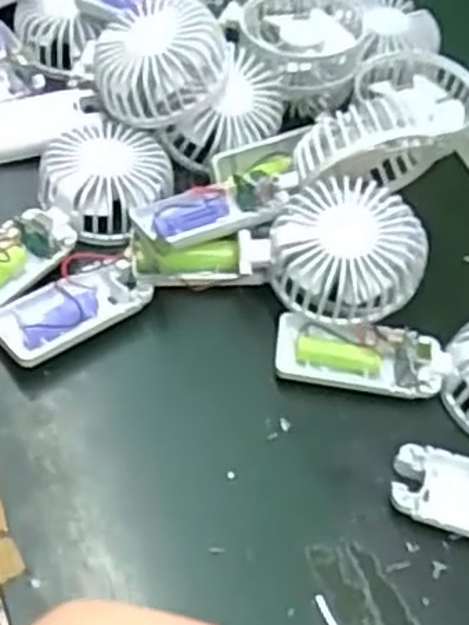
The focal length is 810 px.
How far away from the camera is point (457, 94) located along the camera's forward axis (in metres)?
0.633

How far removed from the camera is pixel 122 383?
1.515 feet

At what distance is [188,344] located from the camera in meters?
0.483

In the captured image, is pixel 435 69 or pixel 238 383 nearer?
pixel 238 383

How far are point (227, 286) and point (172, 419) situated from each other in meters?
0.101

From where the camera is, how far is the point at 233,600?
39.2 cm

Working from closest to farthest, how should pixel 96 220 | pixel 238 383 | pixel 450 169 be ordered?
pixel 238 383 < pixel 96 220 < pixel 450 169

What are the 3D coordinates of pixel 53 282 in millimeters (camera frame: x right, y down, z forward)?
(-107, -17, 479)

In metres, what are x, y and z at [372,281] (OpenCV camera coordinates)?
(0.078, -0.017, 0.479)

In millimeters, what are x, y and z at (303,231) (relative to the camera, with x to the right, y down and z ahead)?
(39, -45, 480)

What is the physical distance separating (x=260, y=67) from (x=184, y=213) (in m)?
0.134

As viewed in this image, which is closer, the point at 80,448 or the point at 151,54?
the point at 80,448

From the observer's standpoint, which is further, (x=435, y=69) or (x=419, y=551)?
(x=435, y=69)

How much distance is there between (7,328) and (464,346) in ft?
0.855

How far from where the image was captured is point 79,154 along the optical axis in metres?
0.533

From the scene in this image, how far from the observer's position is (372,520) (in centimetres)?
42.8

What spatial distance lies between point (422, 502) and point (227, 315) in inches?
6.26

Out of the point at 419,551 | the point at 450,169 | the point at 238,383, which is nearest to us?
the point at 419,551

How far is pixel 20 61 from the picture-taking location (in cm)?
59.8

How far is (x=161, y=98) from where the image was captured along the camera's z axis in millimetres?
535

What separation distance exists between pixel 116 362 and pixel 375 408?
0.152 metres

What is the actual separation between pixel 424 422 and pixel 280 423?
3.27 inches

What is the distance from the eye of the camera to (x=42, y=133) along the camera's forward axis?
1.812 ft
